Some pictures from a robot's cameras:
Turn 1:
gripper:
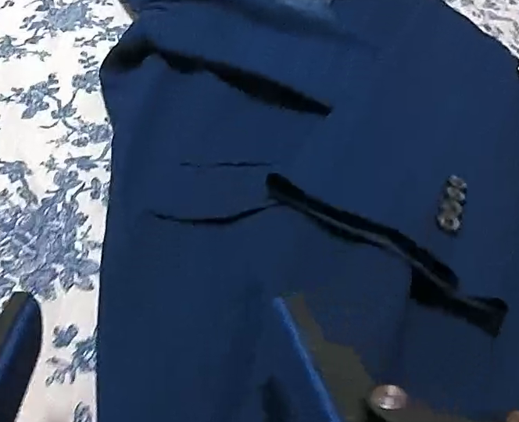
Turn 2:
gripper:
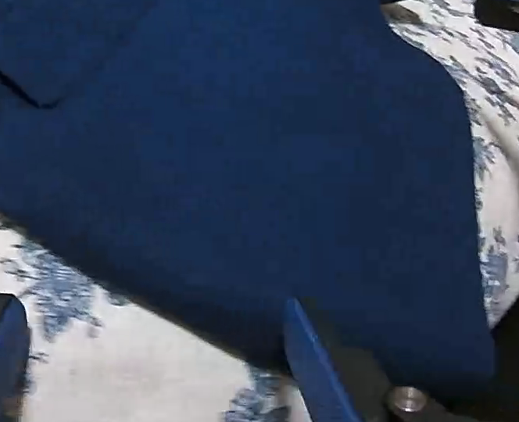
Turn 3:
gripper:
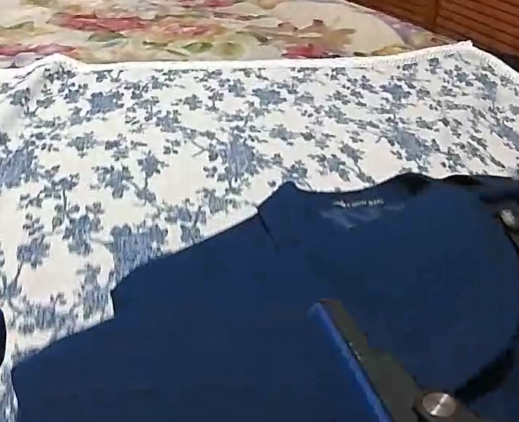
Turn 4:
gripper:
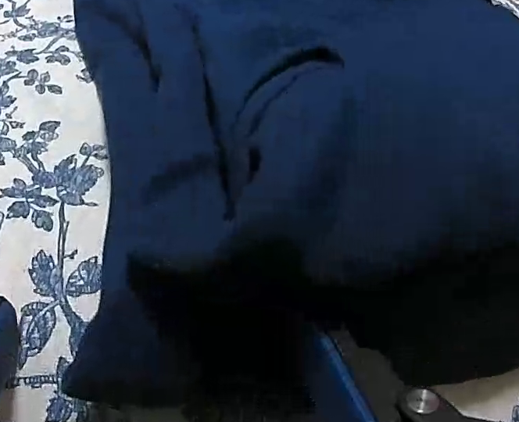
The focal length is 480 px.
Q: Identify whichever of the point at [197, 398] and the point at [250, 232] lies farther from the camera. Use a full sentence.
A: Between the point at [250, 232] and the point at [197, 398], the one that lies farther from the camera is the point at [197, 398].
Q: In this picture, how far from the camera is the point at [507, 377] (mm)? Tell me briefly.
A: The point at [507, 377] is at a depth of 159 millimeters.
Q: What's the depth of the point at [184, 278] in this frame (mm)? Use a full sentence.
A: The camera sees the point at [184, 278] at a depth of 105 millimeters.
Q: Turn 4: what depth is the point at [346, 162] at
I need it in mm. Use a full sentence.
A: From where the picture was taken, the point at [346, 162] is about 109 millimeters away.
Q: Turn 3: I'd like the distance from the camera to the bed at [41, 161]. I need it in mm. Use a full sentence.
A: From the lens, the bed at [41, 161] is about 416 millimeters away.
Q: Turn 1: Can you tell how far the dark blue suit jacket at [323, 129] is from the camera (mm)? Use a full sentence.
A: In camera coordinates, the dark blue suit jacket at [323, 129] has a depth of 296 millimeters.
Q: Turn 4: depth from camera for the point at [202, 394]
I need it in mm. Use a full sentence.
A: The distance from the camera to the point at [202, 394] is 123 millimeters.
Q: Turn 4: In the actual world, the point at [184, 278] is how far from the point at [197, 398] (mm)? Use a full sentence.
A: Taking depth into account, the point at [184, 278] and the point at [197, 398] are 39 millimeters apart.
